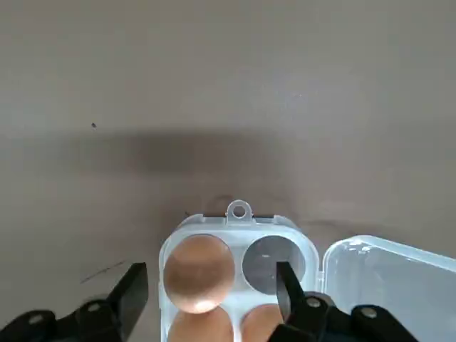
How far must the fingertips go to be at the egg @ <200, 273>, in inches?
0.3
